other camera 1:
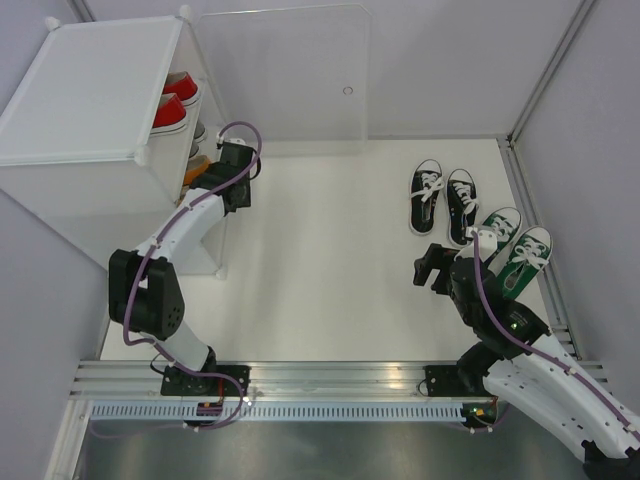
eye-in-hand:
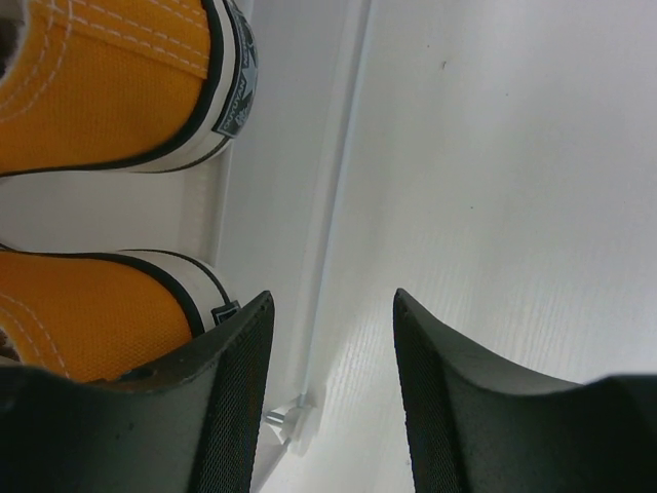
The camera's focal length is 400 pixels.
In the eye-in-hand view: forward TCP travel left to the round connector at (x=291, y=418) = 1.2 centimetres.
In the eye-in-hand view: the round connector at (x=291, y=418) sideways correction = Left by 3.1 centimetres.
